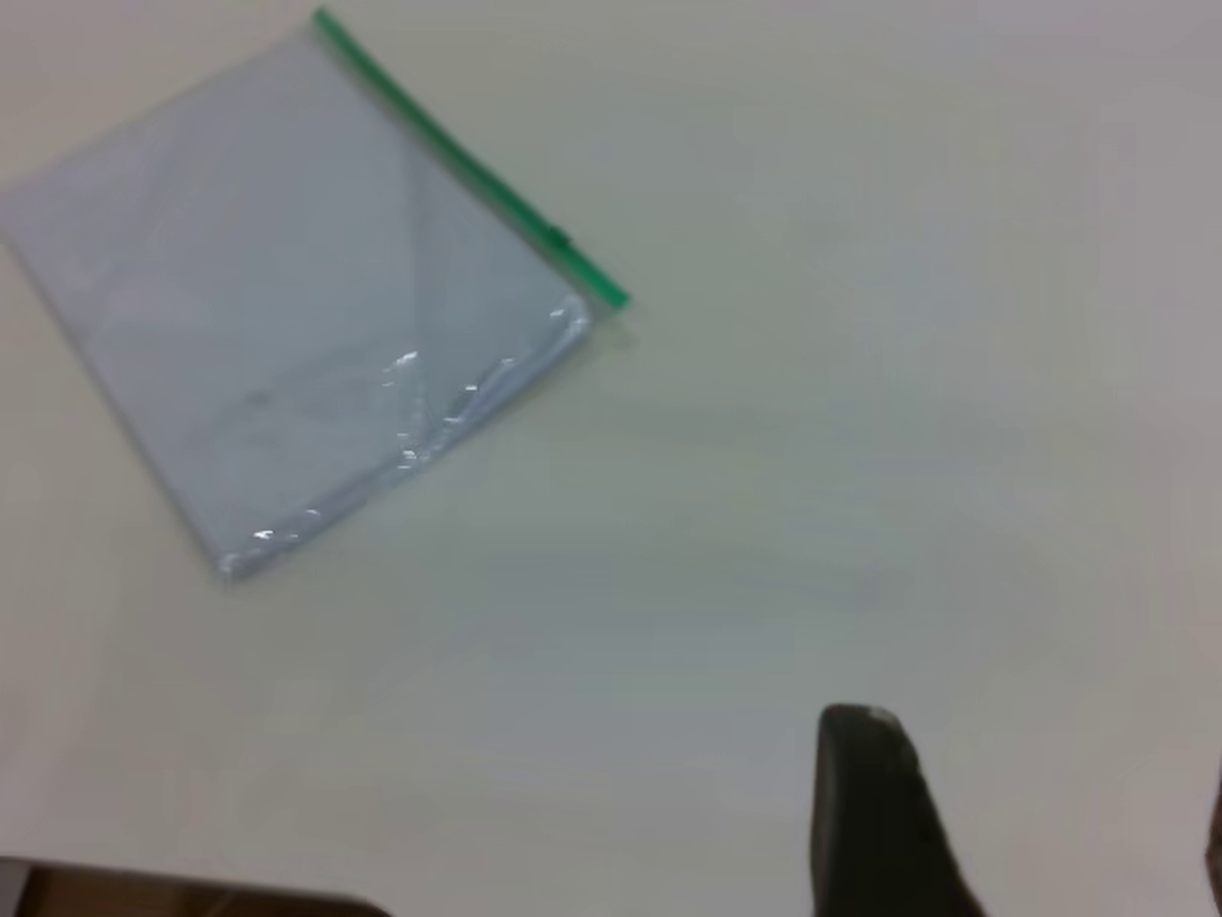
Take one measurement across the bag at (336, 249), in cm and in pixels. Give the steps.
Physical size ≈ 23.2 cm
Opposite edges: (108, 396), (476, 159)
Apparent size = √((476 - 108)² + (396 - 159)²) = 438 px
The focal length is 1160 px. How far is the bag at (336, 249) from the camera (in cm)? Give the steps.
Depth = focal length · physical size / apparent size = 1160 · 23.2 / 438 = 61.4 cm
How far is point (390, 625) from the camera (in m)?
0.518
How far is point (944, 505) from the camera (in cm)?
51.6
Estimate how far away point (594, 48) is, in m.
0.684
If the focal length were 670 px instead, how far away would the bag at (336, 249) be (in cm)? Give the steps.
Depth = focal length · physical size / apparent size = 670 · 23.2 / 438 = 35.5 cm
